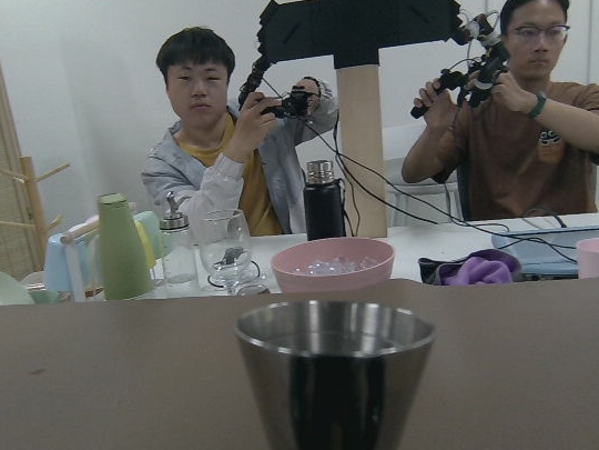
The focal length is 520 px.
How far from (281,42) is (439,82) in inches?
15.93

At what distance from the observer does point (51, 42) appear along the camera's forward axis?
2540mm

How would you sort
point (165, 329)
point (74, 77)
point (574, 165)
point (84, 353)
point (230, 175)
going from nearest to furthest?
point (84, 353), point (165, 329), point (230, 175), point (574, 165), point (74, 77)

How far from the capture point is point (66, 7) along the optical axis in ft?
8.17

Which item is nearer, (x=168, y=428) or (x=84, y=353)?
(x=168, y=428)

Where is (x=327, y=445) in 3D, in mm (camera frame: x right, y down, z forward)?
(8, 64, 148)

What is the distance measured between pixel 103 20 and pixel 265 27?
65.54 inches

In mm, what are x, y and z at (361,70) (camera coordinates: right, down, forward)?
(136, -340, 1153)

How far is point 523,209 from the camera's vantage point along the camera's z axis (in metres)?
1.54

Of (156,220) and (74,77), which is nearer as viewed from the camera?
(156,220)

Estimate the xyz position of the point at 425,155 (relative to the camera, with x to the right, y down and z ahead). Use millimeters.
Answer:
(351, -195, 1454)

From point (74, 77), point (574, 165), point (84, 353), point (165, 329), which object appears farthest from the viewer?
point (74, 77)

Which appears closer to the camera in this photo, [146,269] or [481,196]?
[146,269]

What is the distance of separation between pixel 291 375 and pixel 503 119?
1.53 m

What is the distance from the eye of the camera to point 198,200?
1.23m

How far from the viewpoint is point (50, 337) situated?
601 mm

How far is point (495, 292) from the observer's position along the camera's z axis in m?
0.59

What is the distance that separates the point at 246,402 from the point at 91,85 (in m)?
2.50

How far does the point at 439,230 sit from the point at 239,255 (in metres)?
0.65

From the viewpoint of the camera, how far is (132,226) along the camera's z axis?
74.6 centimetres

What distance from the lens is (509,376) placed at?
0.42 m

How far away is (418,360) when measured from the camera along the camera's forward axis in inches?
6.10

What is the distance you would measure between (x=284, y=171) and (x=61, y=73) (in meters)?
1.67
